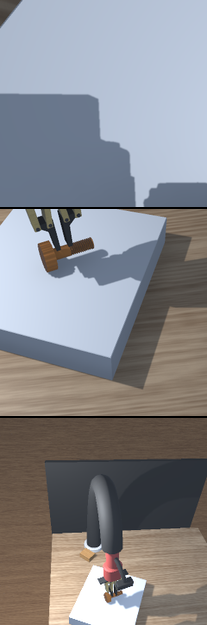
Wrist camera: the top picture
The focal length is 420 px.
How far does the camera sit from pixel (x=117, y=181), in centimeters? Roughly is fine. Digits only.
16

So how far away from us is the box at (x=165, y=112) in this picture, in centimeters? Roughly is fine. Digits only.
16

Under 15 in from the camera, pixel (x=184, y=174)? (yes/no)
yes

